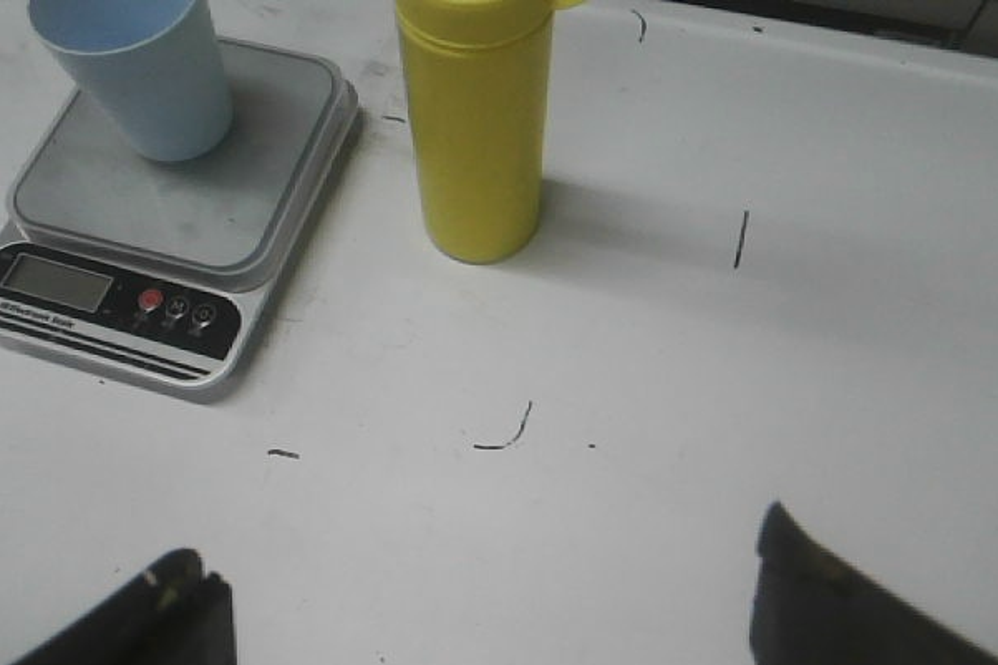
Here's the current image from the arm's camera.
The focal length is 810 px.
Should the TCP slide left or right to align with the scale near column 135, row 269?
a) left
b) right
a
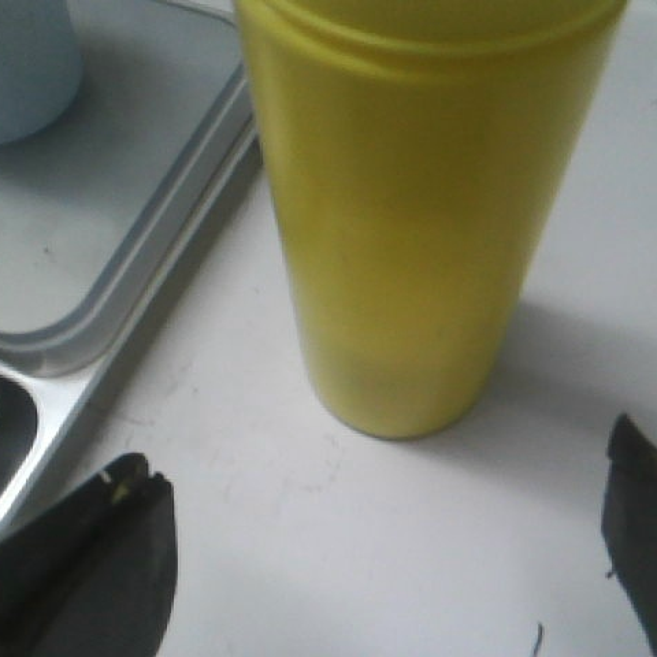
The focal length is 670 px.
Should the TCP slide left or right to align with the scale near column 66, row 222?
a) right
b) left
b
